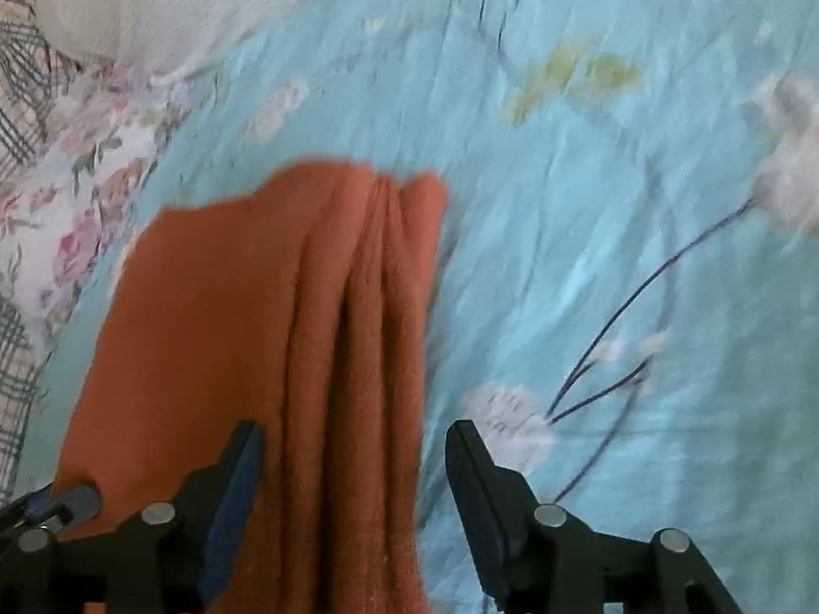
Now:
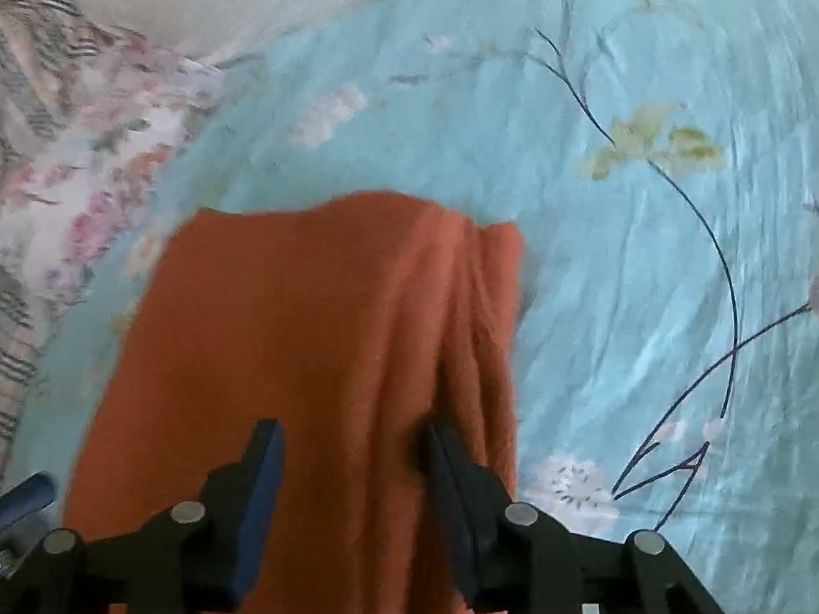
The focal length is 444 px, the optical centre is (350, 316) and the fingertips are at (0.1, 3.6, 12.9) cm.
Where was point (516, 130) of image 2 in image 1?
[441, 91]
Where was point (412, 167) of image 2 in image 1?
[349, 142]
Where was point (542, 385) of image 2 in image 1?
[468, 319]
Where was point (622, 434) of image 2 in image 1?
[554, 358]
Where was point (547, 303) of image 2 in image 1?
[470, 244]
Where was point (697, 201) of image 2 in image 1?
[619, 124]
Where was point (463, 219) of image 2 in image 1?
[379, 178]
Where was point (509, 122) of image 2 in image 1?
[435, 84]
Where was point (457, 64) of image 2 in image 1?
[388, 39]
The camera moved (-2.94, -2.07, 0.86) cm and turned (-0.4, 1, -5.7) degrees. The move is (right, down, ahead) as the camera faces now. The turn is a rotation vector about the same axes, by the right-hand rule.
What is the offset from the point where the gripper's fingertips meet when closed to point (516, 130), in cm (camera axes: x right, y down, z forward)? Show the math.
Same point in image 1: (441, 91)
Lens distortion: too large to triangulate
Estimated depth ≈ 20.4 cm
Right of the camera ≈ 8.6 cm
Down from the camera ≈ -9.7 cm
Offset = (right, down, depth) − fingertips = (8.6, -9.7, 20.4) − (0.1, 3.6, 12.9) = (8.5, -13.3, 7.5) cm
Between the fingers? no
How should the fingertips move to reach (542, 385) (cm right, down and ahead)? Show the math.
Same point in image 1: (468, 319)
Lens distortion: too large to triangulate
Estimated depth ≈ 15.0 cm
Right of the camera ≈ 7.0 cm
Down from the camera ≈ 2.5 cm
Offset = (right, down, depth) − fingertips = (7.0, 2.5, 15.0) − (0.1, 3.6, 12.9) = (6.9, -1.1, 2.1) cm
Between the fingers? no
